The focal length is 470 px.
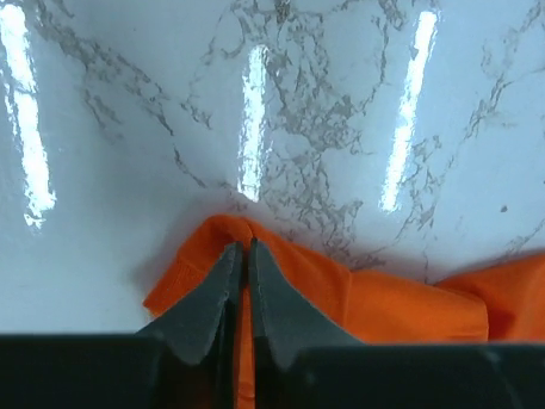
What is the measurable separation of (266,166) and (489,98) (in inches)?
3.49

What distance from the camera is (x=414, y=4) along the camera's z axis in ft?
0.489

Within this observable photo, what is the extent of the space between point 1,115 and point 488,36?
0.159 metres

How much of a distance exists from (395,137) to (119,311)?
0.120 m

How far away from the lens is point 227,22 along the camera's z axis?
0.438 ft

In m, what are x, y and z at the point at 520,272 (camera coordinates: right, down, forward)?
(0.115, 0.031, 0.221)

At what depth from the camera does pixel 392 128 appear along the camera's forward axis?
170 millimetres

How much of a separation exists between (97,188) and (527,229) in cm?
18.9

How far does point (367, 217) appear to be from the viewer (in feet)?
0.612

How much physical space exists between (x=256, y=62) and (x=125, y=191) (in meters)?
0.059

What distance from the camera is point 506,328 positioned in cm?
21.9

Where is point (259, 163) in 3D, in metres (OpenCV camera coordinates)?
(-0.005, -0.014, 0.160)

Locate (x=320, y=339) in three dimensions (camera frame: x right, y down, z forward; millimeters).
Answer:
(8, 22, 79)

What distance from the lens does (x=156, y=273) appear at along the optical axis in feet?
0.554

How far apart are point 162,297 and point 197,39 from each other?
9.0 centimetres

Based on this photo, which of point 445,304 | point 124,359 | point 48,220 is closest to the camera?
point 124,359

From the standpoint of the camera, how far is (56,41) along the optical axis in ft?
0.400

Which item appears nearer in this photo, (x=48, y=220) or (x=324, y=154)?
(x=48, y=220)

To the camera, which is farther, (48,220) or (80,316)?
(80,316)

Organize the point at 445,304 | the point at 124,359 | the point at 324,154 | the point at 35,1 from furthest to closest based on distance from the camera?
the point at 445,304 → the point at 324,154 → the point at 35,1 → the point at 124,359

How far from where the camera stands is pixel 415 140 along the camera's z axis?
175 mm

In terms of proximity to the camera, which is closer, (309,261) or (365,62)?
(365,62)

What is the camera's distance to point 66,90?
0.129 m
